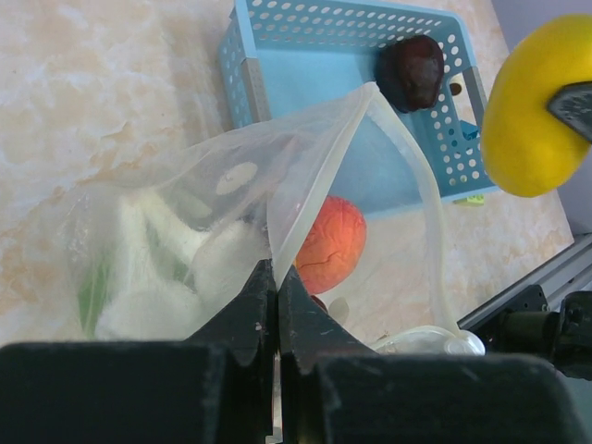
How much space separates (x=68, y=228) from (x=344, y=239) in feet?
0.701

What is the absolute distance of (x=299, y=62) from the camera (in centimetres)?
44.3

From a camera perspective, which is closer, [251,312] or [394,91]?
[251,312]

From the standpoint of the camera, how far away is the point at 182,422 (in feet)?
0.098

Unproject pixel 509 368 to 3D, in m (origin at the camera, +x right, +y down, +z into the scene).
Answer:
(0.018, 0.012, 0.034)

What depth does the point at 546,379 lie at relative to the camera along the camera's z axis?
0.034 metres

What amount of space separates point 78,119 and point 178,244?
0.167 metres

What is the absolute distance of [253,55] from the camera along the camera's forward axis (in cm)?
31.6

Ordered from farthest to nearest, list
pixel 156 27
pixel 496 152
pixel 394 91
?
1. pixel 394 91
2. pixel 156 27
3. pixel 496 152

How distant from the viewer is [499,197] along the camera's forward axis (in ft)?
1.946

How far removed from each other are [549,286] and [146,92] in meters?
0.617

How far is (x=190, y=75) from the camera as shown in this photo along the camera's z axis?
376 mm

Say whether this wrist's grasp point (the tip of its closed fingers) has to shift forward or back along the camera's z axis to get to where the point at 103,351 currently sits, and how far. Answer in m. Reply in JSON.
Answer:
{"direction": "back", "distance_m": 0.116}

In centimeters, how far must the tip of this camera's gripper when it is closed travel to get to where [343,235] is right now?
10.3

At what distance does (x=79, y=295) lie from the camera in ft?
0.961

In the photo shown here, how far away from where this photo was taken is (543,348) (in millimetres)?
471

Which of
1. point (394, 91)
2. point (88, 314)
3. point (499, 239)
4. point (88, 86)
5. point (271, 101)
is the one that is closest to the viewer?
point (88, 314)

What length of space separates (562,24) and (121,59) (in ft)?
1.060

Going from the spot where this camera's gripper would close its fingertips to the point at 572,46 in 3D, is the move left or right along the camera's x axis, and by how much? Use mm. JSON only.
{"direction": "right", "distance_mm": 138}

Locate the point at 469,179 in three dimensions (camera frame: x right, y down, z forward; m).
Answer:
(0.197, -0.048, 0.464)

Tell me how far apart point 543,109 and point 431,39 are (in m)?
0.303

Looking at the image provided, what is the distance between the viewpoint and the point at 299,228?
12.9cm

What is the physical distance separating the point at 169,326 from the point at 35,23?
279 mm

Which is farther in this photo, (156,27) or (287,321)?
(156,27)

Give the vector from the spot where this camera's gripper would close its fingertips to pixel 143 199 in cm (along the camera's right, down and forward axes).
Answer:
(-9.7, -3.5, 11.9)

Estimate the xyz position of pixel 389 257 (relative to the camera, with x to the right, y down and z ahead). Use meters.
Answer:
(0.108, 0.041, 0.467)

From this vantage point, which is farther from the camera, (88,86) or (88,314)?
(88,86)
